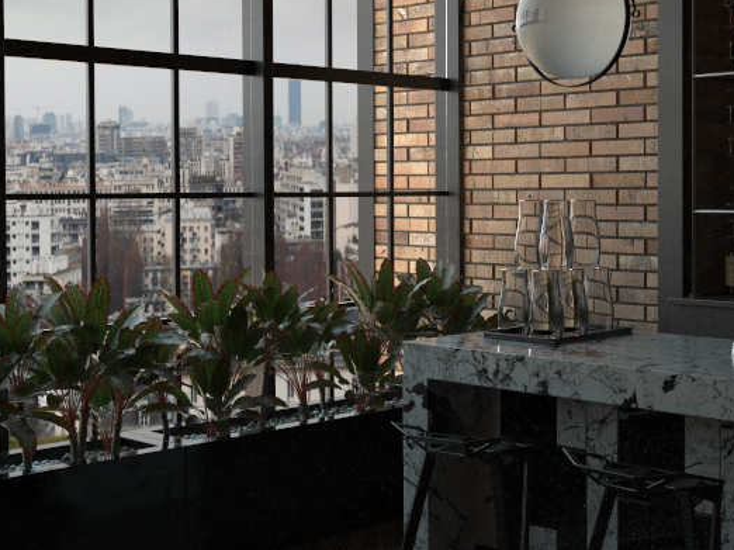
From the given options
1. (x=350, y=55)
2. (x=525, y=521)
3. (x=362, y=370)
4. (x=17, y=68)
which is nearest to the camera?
(x=525, y=521)

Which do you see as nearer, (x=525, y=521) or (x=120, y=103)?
(x=525, y=521)

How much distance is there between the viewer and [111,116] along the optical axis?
4807 mm

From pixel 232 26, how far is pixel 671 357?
2.64 meters

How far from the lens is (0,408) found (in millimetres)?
3852

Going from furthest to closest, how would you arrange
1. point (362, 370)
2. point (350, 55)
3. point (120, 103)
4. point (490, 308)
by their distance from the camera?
1. point (490, 308)
2. point (350, 55)
3. point (362, 370)
4. point (120, 103)

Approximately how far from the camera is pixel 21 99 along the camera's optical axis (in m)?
4.54

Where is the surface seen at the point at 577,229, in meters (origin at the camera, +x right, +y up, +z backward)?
(0.64, 0.14, -3.78)

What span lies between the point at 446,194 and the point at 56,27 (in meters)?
2.22

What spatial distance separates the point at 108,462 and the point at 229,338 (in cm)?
69

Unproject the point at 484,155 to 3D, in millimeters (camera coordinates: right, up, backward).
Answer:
(569, 579, -6004)

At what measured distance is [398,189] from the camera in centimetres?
591

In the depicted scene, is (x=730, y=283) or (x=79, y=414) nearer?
(x=79, y=414)

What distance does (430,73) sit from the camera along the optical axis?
603 centimetres

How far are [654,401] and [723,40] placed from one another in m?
2.83

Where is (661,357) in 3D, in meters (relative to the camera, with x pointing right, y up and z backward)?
(0.79, -0.22, -3.32)

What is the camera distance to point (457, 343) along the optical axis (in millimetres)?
3661

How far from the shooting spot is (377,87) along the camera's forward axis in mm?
5789

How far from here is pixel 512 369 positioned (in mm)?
3430

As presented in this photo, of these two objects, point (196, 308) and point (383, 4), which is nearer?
point (196, 308)

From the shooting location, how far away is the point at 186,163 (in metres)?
5.06

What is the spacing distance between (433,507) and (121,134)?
2030 millimetres

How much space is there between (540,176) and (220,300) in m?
1.85
